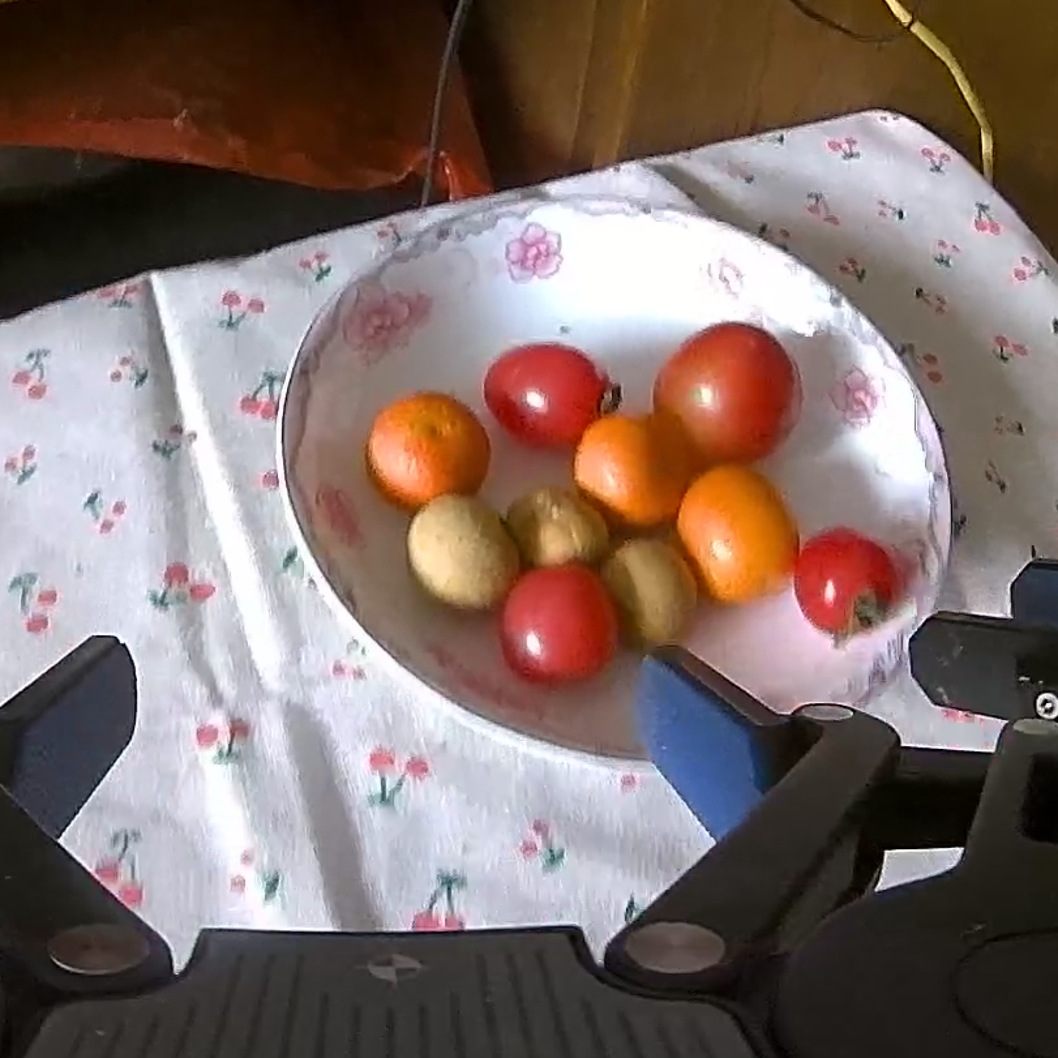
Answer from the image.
- Once the picture is rotated 180 degrees, which would have the smaller top-origin y pixel value, the tomato at 732,386 or the small tan round fruit at 463,557? Format: JSON
- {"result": "the small tan round fruit"}
- Suppose something hits the small tan round fruit at 463,557 on the side opposite the tomato at 732,386. Does the small tan round fruit at 463,557 move right or left in the image? Format: JSON
- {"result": "right"}
- Suppose wrapping paper unrolled sideways across the frame reached the small tan round fruit at 463,557 first and the tomato at 732,386 second. Which edge, left or right, did it start at? Format: JSON
- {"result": "left"}
